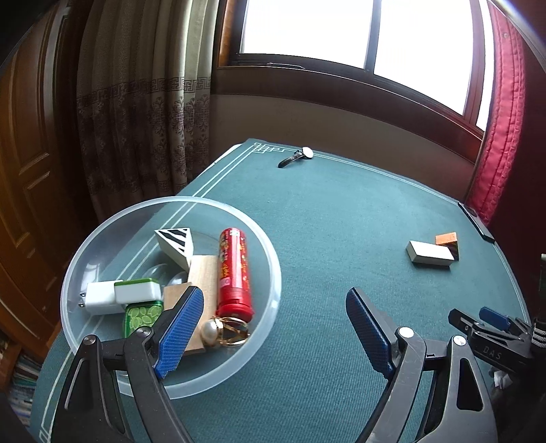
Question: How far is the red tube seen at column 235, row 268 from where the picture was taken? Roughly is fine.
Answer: 173 mm

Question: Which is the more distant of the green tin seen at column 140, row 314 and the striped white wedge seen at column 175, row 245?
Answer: the striped white wedge

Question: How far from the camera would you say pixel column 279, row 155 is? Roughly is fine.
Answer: 475 mm

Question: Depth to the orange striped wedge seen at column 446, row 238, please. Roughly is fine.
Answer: 273 mm

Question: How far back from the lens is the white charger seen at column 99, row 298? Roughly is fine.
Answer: 135 mm

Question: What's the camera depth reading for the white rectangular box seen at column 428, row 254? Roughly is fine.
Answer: 239 mm

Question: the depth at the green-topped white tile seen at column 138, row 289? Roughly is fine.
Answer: 142 mm

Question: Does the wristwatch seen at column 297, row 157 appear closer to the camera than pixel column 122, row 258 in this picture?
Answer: no

